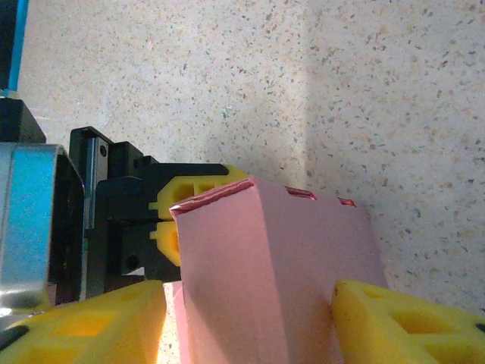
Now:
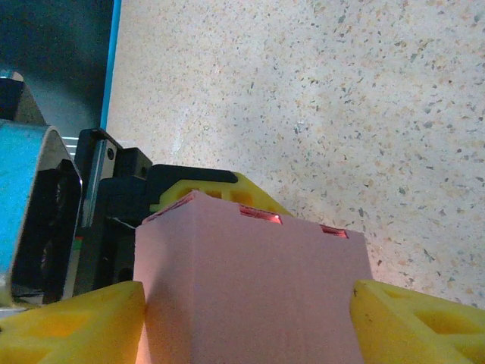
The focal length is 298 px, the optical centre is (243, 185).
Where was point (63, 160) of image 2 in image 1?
moved
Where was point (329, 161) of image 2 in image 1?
[252, 145]
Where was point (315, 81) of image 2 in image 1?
[243, 71]
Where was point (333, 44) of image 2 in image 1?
[261, 38]
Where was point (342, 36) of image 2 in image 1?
[268, 32]
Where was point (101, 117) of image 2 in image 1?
[9, 79]
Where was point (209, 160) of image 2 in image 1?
[139, 137]
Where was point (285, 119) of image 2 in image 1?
[214, 103]
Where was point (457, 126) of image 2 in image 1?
[351, 123]
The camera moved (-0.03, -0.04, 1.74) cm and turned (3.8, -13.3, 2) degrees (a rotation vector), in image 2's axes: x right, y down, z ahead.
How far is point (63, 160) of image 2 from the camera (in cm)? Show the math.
In image 1: it moved, so can't triangulate
Depth ≈ 8.6 cm
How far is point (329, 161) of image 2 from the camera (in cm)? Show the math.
In image 1: (252, 145)
Lens distortion: small
Corrected for the turn = (252, 145) rotated by (-3.8, 13.3, -2) degrees = (322, 163)
Parallax in x = 322 - 329 = -7 px, too small to triangulate
Depth ≈ 19.0 cm
